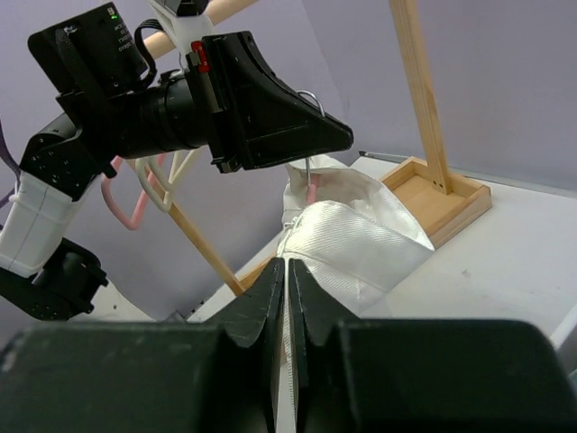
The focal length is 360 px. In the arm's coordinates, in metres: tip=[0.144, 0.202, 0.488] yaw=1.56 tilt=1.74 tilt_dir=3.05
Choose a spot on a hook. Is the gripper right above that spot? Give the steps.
Hook: at (309, 171)
Where the gripper would land: below the image
Gap right in the image: about -0.005 m
Gap up in the image: about 0.166 m
Image right, in the arm's axes = (cos(yaw), sin(yaw)) = (cos(1.56), sin(1.56)) = (0.011, 1.000)
Image up, in the arm's axes = (-sin(yaw), cos(yaw)) = (-1.000, 0.011)
Move = gap right * image right + gap up * image up = -0.005 * (0.011, 1.000) + 0.166 * (-1.000, 0.011) = (-0.166, -0.003) m
Goal = tip + move = (0.144, 0.202) + (-0.166, -0.003) = (-0.022, 0.199) m
Distance to move = sqrt((-0.166)^2 + (-0.003)^2) = 0.166 m
Lined up (within 0.02 m)? 0.166 >= 0.02, so no
